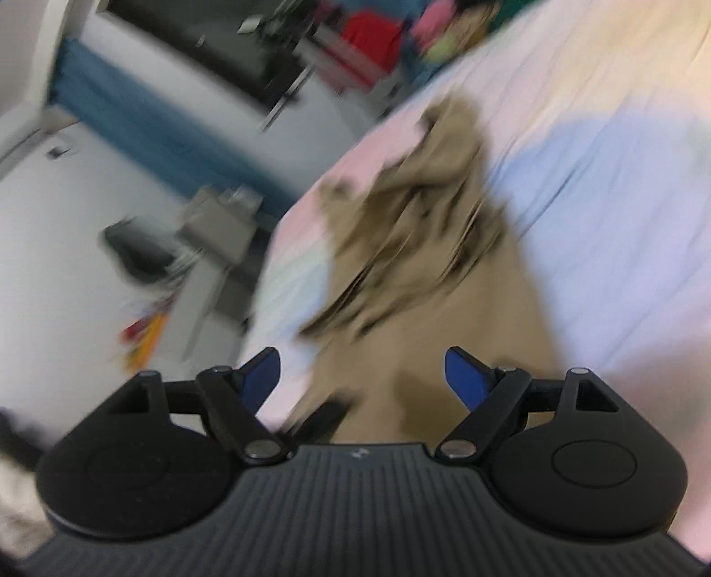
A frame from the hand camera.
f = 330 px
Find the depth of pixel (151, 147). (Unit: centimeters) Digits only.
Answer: 162.6
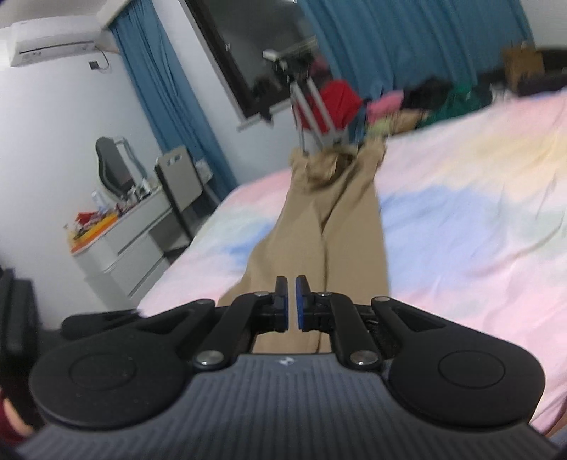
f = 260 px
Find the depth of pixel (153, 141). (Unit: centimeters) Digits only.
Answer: 194.8
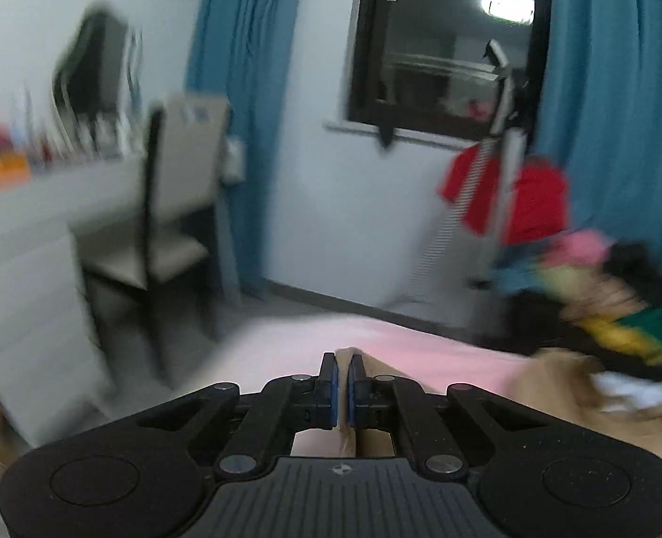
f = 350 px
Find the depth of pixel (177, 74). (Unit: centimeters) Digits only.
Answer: 131.9
